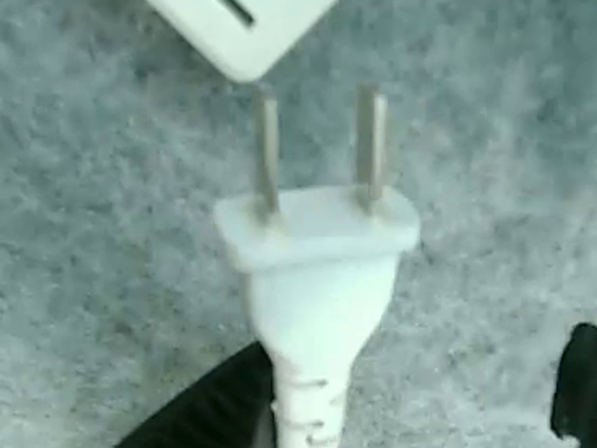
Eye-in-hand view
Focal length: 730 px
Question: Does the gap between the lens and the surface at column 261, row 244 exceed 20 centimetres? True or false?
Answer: false

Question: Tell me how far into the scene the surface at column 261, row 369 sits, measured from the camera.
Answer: about 11.3 centimetres

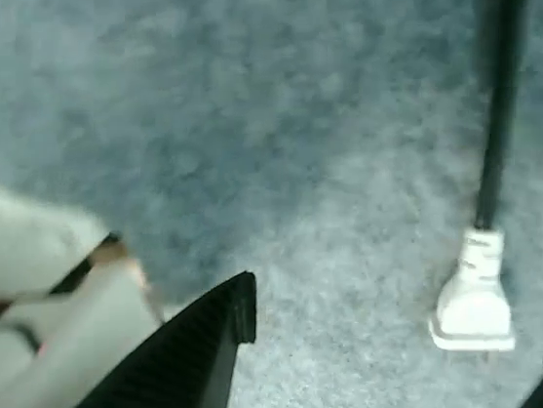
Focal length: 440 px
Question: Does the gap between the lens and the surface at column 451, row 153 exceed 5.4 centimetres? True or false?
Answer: true

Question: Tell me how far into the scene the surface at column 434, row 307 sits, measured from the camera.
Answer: about 13.8 centimetres

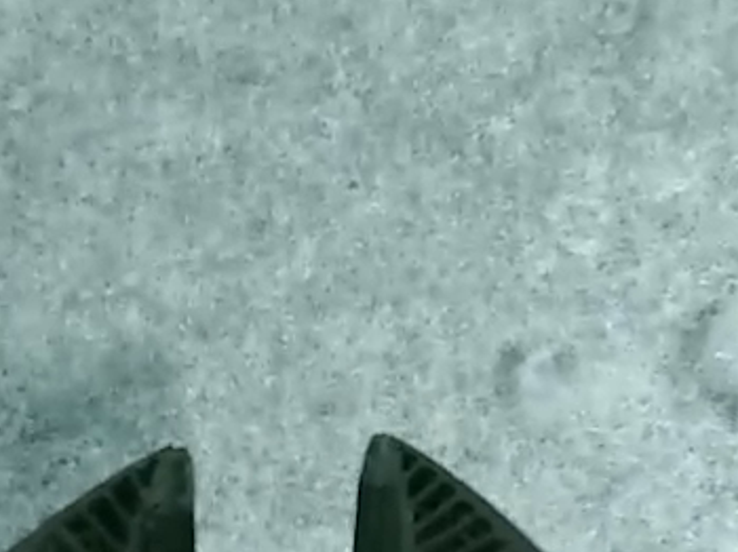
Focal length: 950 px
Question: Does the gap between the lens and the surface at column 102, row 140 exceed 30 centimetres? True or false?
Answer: false

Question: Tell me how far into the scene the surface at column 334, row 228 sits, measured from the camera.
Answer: about 16.7 centimetres

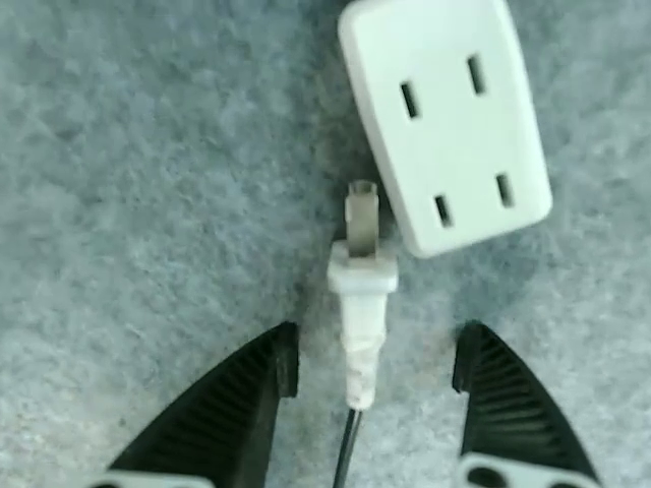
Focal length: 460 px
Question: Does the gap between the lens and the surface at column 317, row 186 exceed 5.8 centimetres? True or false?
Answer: true

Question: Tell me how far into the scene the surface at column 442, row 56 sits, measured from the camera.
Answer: about 7.8 centimetres

